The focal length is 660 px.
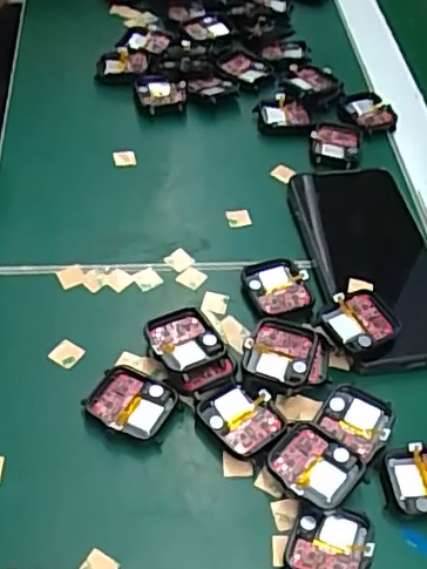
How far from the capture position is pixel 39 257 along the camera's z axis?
0.430 meters

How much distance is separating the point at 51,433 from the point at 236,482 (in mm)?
102

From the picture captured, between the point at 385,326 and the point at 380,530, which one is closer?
the point at 380,530

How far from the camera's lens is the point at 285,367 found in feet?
1.202

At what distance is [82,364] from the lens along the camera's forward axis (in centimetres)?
37.7

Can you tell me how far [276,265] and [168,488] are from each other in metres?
0.162

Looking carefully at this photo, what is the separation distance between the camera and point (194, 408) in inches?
14.13

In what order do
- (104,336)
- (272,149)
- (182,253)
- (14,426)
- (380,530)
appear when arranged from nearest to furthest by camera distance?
(380,530) → (14,426) → (104,336) → (182,253) → (272,149)

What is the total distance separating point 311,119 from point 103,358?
266 mm

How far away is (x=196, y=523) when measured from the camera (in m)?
0.317

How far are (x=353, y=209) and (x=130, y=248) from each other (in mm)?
153

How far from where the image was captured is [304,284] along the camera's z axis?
1.354 feet

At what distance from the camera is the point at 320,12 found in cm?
67.2

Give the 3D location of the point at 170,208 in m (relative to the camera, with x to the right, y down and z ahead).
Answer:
(-0.029, -0.052, 0.461)

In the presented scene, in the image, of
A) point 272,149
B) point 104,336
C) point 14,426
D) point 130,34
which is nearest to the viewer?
point 14,426

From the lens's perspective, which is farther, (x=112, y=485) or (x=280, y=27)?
(x=280, y=27)

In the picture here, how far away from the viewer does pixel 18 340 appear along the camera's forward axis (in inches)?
15.16

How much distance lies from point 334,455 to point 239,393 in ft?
0.204

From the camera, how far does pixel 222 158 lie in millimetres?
504

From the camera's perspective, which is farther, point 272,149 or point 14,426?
point 272,149

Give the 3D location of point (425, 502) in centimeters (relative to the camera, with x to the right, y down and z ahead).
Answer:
(10.6, 10.9, 32.3)

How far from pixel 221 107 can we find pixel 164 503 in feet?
1.103

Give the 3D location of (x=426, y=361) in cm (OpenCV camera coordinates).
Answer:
(12.5, 4.6, 38.6)
